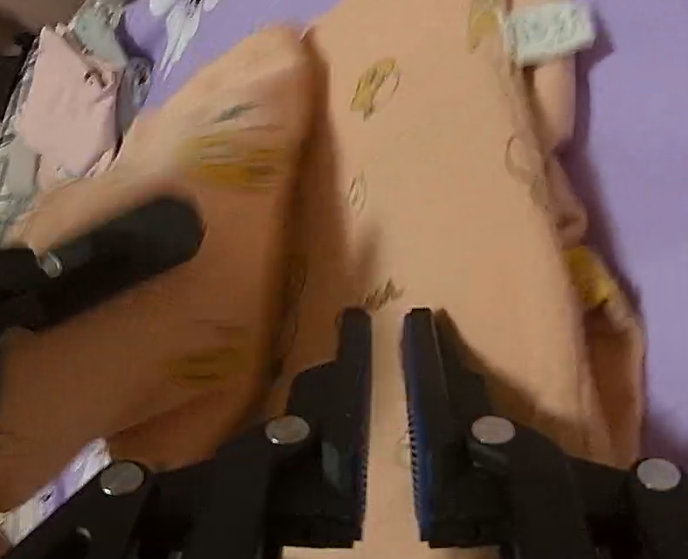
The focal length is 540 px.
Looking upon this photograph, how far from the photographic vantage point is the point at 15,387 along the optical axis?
0.407 feet

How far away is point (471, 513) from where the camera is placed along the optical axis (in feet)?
0.22

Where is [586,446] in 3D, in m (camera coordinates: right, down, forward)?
(0.041, 0.031, 0.084)

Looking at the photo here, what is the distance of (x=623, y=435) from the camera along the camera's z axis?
0.311 ft

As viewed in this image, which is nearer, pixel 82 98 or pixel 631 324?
pixel 631 324

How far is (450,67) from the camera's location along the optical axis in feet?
0.45

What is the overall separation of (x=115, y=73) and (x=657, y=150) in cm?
72.9

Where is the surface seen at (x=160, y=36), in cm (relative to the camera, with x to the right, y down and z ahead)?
(-26.9, -33.4, 67.4)

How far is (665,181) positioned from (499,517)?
0.261 feet

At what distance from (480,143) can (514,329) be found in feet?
0.15

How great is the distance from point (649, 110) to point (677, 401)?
66mm

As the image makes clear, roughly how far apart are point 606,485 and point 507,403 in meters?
0.03

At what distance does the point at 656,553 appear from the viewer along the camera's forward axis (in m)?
0.05

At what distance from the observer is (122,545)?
0.06 meters

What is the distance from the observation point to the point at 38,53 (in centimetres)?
71.6

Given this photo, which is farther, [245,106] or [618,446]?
[245,106]

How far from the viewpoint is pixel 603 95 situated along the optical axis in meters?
0.12

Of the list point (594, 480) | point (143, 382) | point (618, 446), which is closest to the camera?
point (594, 480)

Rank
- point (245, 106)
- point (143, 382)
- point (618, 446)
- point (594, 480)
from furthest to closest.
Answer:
1. point (245, 106)
2. point (143, 382)
3. point (618, 446)
4. point (594, 480)

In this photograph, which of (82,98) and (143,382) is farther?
(82,98)

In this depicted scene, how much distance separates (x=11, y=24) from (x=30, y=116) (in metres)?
1.18

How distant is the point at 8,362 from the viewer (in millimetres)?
122

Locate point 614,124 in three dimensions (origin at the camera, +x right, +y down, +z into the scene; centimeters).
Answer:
(6.5, -3.6, 11.4)
